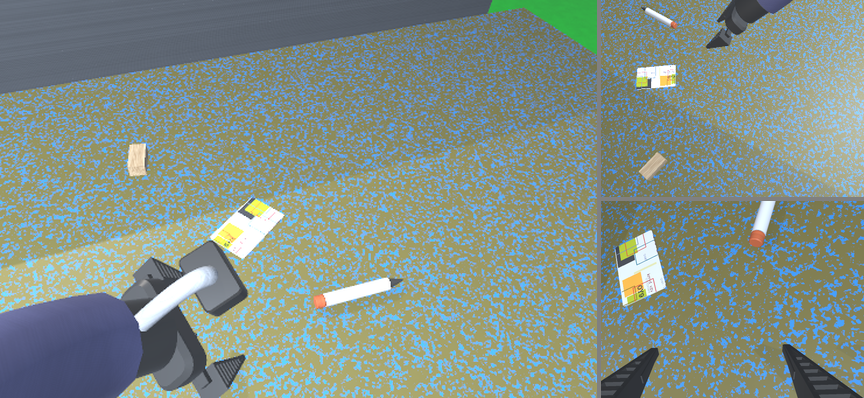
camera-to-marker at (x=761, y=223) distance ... 186 millimetres
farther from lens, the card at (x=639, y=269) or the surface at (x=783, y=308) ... the card at (x=639, y=269)
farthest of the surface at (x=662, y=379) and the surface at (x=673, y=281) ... the surface at (x=673, y=281)
